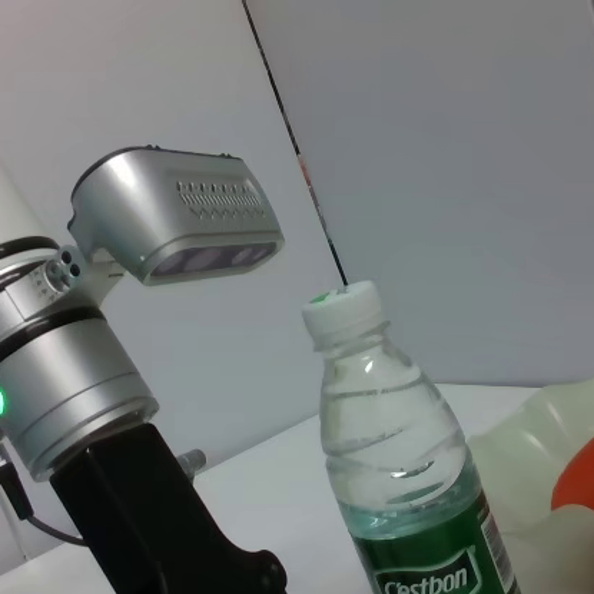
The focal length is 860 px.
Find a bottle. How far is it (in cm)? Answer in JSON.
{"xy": [418, 500], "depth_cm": 33.7}
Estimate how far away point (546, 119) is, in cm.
61.9
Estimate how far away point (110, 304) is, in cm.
84.2
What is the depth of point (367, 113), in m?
0.785
